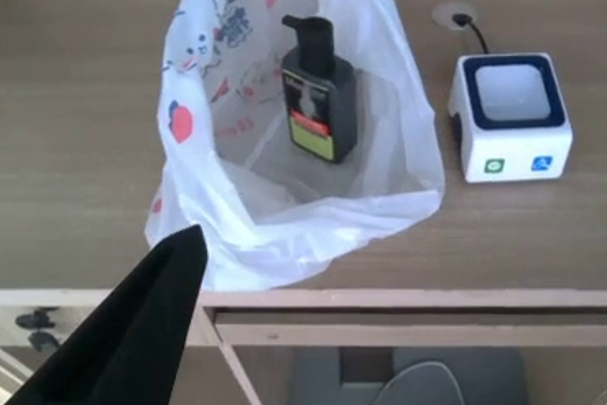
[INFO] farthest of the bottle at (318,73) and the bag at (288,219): The bottle
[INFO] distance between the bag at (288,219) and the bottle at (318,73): 15.9 cm
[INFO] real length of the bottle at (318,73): 13.4 cm
